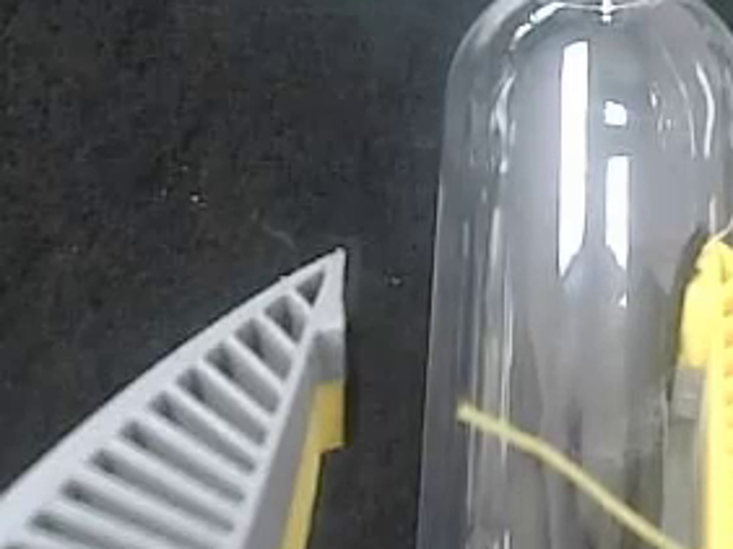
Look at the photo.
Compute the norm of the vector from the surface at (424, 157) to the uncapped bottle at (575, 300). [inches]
1.7
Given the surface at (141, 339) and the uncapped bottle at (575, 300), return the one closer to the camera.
uncapped bottle at (575, 300)
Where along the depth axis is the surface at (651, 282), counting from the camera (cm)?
13.9
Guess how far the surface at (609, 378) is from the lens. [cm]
13.6
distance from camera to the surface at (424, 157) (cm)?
17.7
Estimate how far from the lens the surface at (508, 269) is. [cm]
14.7
